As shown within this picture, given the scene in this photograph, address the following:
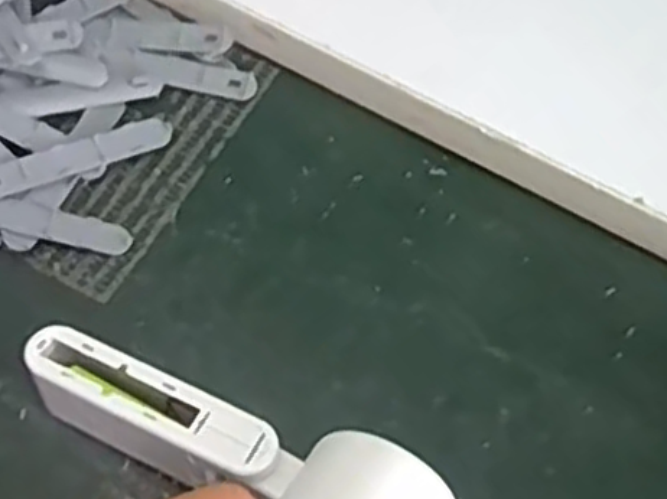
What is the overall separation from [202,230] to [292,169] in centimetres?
5.3

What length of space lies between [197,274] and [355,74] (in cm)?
12.2

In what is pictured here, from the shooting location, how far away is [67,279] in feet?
1.322

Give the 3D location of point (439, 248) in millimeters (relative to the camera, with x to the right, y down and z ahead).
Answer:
(47, 1, 429)

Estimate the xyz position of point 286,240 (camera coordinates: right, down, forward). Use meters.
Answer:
(-0.022, -0.004, 0.423)

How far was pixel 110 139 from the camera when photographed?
42.8 centimetres

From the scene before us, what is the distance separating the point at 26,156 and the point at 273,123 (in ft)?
0.382

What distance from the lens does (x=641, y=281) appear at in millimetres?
429

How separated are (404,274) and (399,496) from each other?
0.427 ft

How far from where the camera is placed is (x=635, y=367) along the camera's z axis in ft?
1.342

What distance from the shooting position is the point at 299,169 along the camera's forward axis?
442 mm

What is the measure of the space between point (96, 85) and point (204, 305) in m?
0.123

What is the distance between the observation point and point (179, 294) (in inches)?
15.86

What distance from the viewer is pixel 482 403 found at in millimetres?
392

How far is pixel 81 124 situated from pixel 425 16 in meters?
0.241

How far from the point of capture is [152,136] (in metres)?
0.437

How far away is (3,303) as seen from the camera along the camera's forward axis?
0.392m

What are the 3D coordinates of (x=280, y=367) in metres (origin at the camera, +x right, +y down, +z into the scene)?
(-0.022, 0.050, 0.389)
